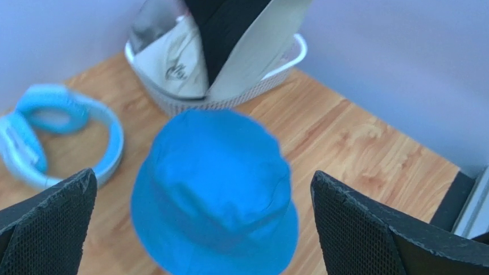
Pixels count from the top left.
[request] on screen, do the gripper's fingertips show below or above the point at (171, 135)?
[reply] below
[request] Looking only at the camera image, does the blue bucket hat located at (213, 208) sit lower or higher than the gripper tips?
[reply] lower
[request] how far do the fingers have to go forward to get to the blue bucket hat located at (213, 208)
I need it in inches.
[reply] roughly 4.2 inches
